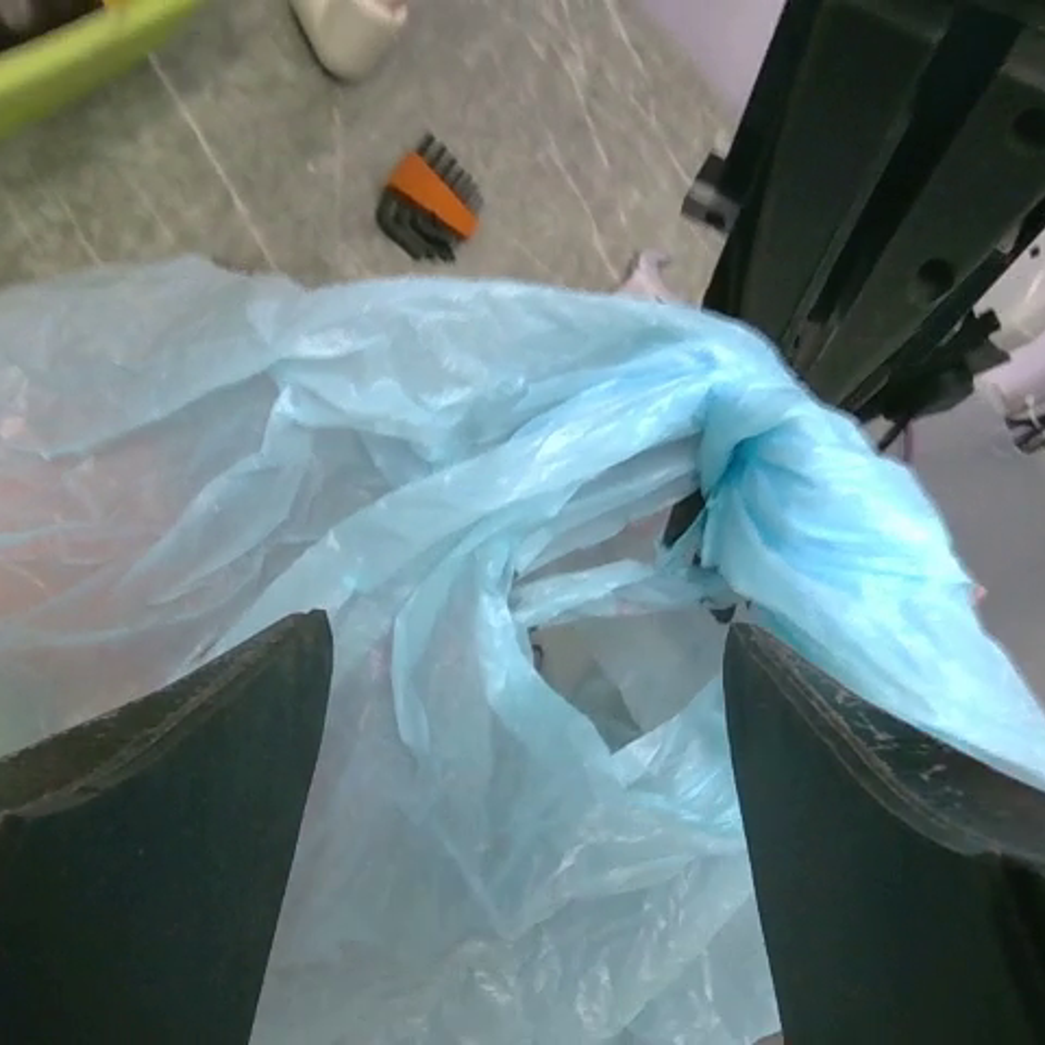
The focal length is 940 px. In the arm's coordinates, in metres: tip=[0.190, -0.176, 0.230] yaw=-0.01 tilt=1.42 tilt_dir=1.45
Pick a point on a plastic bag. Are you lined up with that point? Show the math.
Plastic bag: pixel (447, 412)
Spot straight below the gripper: (155, 838)
Error right in the picture ≈ -0.008 m (measured parallel to the ground, though from here the point appears right of the landing spot)
Error up in the picture ≈ 0.050 m
Picture right, in the arm's axes = (cos(yaw), sin(yaw)) = (cos(-0.01), sin(-0.01)) = (1.000, -0.010)
Picture up, in the arm's axes = (-sin(yaw), cos(yaw)) = (0.010, 1.000)
Move = error right × picture right + error up × picture up = -0.008 × (1.000, -0.010) + 0.050 × (0.010, 1.000) = (-0.007, 0.050) m
Goal = tip + move = (0.190, -0.176) + (-0.007, 0.050) = (0.183, -0.126) m
Length of the move = √((-0.007)² + 0.050²) = 0.050 m
Lined up (within 0.02 m)? 0.050 ≥ 0.02, so no
